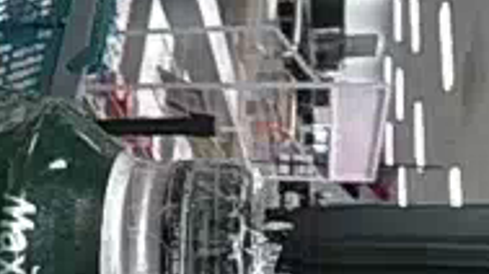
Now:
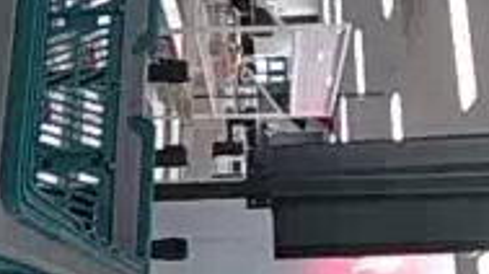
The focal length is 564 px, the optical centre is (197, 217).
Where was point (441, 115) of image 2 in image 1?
out of view
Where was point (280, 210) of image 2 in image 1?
out of view
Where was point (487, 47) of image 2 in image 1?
out of view
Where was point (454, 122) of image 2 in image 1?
out of view
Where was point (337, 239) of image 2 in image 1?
out of view
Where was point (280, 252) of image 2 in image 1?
out of view
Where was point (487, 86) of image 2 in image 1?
out of view
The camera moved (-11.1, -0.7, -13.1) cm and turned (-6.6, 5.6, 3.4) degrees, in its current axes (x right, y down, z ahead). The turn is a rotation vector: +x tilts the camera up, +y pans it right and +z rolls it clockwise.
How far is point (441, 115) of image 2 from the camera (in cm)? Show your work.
Match in image 1: out of view, so can't triangulate
Depth by eye ~ 484.1 cm
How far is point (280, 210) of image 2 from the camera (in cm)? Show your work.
Match in image 1: out of view, so can't triangulate
Depth by eye ~ 156.4 cm
